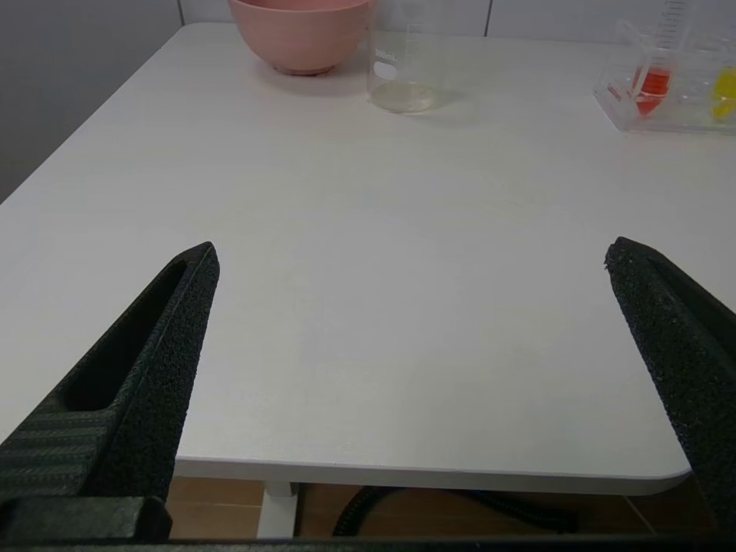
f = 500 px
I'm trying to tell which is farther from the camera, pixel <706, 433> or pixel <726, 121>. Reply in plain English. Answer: That would be pixel <726, 121>.
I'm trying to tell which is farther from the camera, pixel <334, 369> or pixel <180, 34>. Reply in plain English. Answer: That would be pixel <180, 34>.
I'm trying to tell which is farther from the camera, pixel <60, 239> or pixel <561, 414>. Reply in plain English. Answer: That would be pixel <60, 239>.
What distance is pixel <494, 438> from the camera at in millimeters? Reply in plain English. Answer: Approximately 229 mm.
